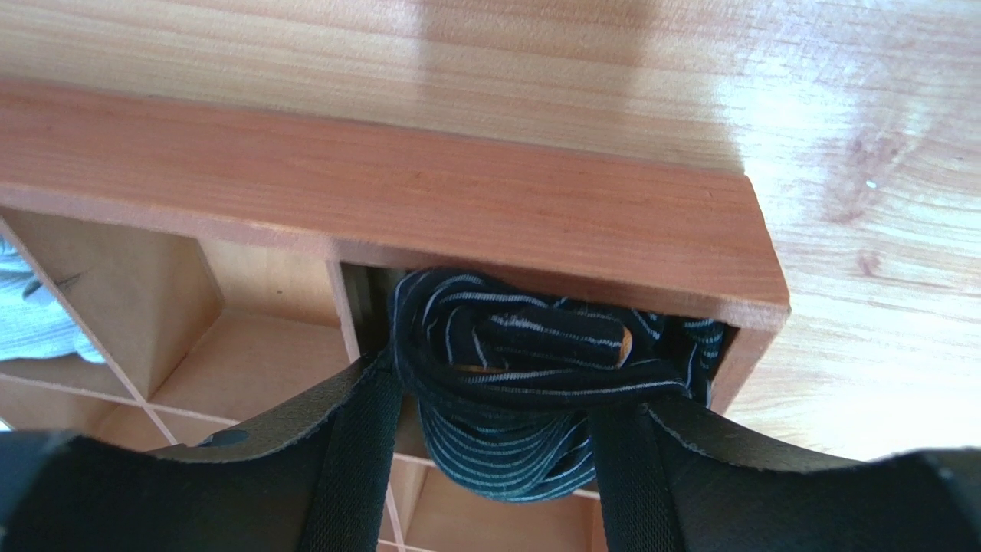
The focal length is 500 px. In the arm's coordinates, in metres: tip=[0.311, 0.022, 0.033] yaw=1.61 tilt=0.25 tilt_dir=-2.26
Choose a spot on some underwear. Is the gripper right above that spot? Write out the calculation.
Underwear: pixel (518, 345)
Going straight down, the gripper lands at: (495, 344)
Offset right in the picture ≈ 0.010 m
Offset up in the picture ≈ 0.036 m
Picture right, in the arm's axes = (cos(yaw), sin(yaw)) = (cos(1.61), sin(1.61)) = (-0.039, 0.999)
Picture up, in the arm's axes = (-sin(yaw), cos(yaw)) = (-0.999, -0.039)
Move = offset right · picture right + offset up · picture up = 0.010 · (-0.039, 0.999) + 0.036 · (-0.999, -0.039) = (-0.036, 0.009) m
Goal = tip + move = (0.311, 0.022) + (-0.036, 0.009) = (0.275, 0.031) m
Length of the move = √((-0.036)² + 0.009²) = 0.037 m
Lined up (within 0.02 m)? 0.037 ≥ 0.02, so no
